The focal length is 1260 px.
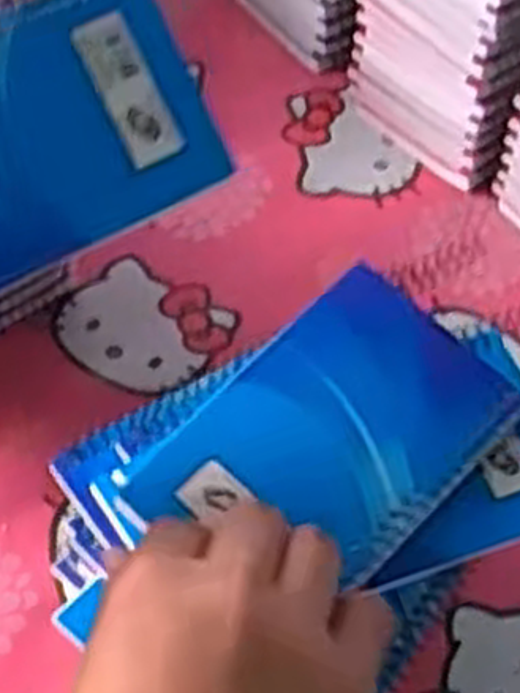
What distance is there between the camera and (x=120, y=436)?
482 mm

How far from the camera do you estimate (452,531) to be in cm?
45.2

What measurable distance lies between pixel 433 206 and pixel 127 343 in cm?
18.0

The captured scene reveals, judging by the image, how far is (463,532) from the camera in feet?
1.484

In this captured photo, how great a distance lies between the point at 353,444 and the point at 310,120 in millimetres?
289

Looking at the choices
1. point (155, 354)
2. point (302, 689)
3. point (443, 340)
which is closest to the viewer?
point (302, 689)

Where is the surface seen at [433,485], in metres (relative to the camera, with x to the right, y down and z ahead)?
(0.060, 0.049, 0.448)

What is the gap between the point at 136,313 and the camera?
610mm

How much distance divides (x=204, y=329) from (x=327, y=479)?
175 millimetres

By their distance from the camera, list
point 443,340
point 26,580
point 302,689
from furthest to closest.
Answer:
point 26,580
point 443,340
point 302,689

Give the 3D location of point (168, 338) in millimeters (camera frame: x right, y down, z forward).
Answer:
(-44, -4, 605)

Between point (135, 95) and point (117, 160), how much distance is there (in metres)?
0.023

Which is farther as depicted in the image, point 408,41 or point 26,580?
point 408,41

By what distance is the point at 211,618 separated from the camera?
34.1 cm

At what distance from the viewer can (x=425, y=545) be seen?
0.449 m

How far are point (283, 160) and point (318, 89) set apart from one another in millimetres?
57

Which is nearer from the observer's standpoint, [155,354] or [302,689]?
[302,689]

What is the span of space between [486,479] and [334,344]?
0.235 feet

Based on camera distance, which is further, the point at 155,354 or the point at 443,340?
the point at 155,354

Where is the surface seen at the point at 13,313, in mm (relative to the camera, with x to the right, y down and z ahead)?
(-116, -16, 588)

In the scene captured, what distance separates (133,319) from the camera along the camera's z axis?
60.8 cm

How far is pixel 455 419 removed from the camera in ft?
1.506

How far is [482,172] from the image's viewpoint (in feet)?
2.178
